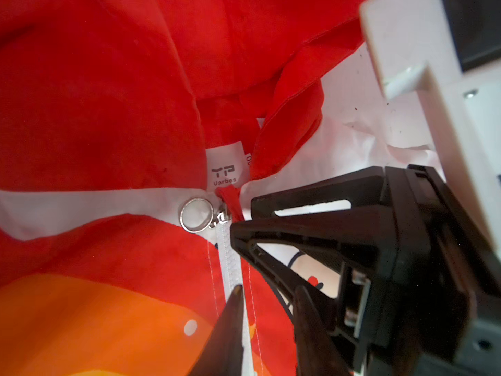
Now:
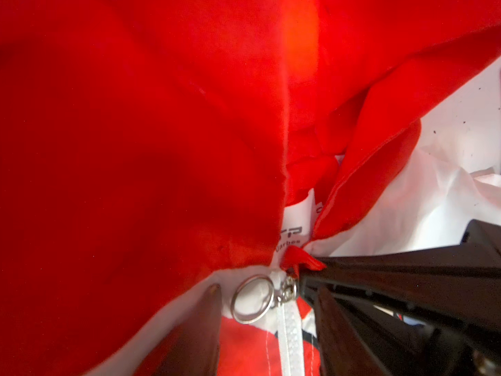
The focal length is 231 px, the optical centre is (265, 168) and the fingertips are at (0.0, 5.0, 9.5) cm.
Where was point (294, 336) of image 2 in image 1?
[231, 250]
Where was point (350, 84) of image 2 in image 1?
[265, 66]
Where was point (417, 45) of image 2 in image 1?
[307, 36]
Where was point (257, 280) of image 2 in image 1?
[199, 201]
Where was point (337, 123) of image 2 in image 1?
[259, 95]
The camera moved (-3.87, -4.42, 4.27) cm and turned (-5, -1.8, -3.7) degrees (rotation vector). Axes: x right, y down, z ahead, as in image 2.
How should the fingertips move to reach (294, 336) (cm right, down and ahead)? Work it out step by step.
Same point in image 1: (231, 250)
Lens distortion: small
Without the rotation = (231, 250) rotated by (5, 1.8, 3.7) degrees = (235, 226)
Disparity in y = 226 - 336 = -110 px
Pixels from centre = 226 - 168 = 58 px
Depth = (focal length · move down - pixels from centre · move ahead) / disparity = (231 · (-4.42) - 58 · 4.27) / (-110) = (-1021.02 - 247.66) / (-110) = -1268.68 / (-110) = 11.5 cm
Right of the camera ≈ 1.5 cm
Down from the camera ≈ 7.9 cm
Offset = (right, down, depth) - fingertips = (1.5, 7.9, 11.5) - (0.0, 5.0, 9.5) = (1.5, 2.9, 2.0) cm
If I closed now, would that point be between the fingertips? no
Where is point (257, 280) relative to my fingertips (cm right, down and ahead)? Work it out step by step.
Same point in image 1: (199, 201)
Lens distortion: small
Without the rotation = (199, 201) rotated by (5, 1.8, 3.7) degrees = (206, 176)
Disparity in y = 176 - 280 = -104 px
Pixels from centre = 176 - 168 = 8 px
Depth = (focal length · move down - pixels from centre · move ahead) / disparity = (231 · (-4.42) - 8 · 4.27) / (-104) = (-1021.02 - 34.16) / (-104) = -1055.18 / (-104) = 10.1 cm
Right of the camera ≈ -0.4 cm
Down from the camera ≈ 4.6 cm
Offset = (right, down, depth) - fingertips = (-0.4, 4.6, 10.1) - (0.0, 5.0, 9.5) = (-0.4, -0.4, 0.6) cm
If I closed now, would that point be between the fingertips? maybe
